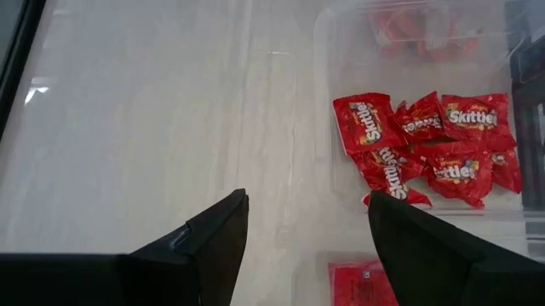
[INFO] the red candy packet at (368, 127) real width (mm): 65
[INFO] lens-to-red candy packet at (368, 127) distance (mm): 331
